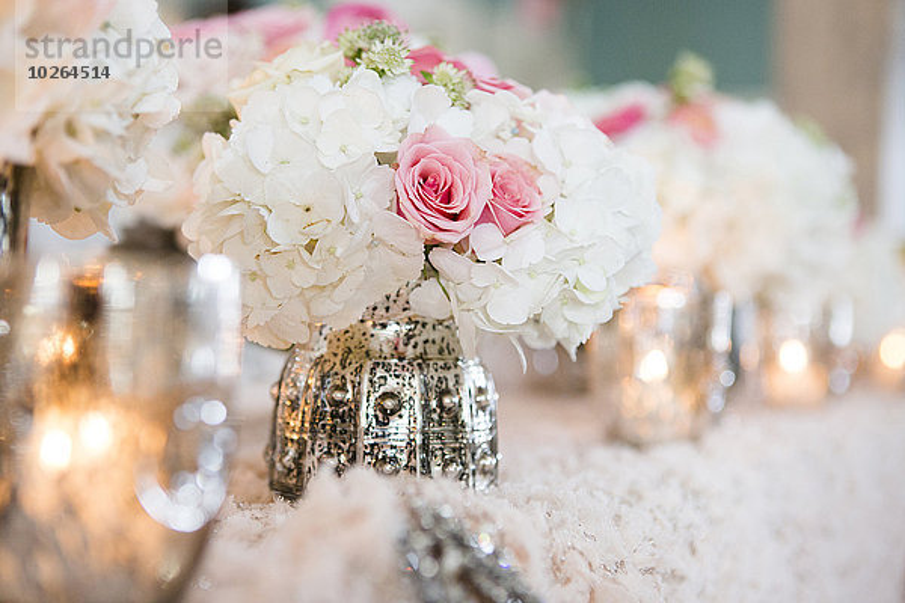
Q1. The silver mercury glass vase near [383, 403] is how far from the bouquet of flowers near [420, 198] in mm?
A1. 114 mm

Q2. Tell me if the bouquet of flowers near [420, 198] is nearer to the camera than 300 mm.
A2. no

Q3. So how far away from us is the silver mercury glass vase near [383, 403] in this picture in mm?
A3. 604 mm

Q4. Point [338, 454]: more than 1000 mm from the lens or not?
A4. no

